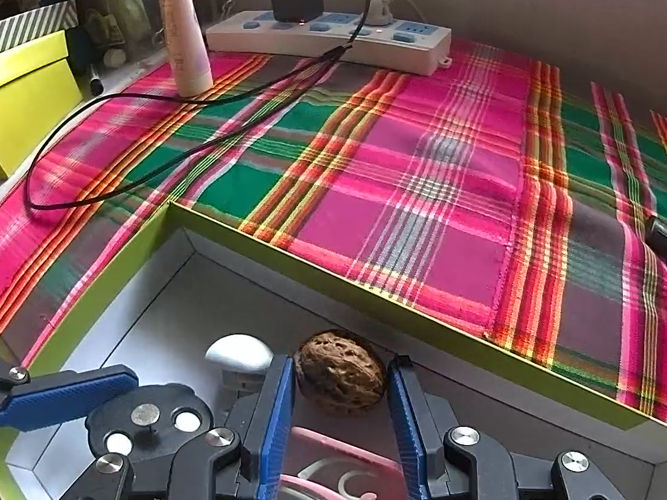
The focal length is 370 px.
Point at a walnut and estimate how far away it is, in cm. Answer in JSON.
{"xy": [338, 368], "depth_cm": 11.0}
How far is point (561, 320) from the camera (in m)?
0.14
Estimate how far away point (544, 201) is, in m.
0.18
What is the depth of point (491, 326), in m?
0.14
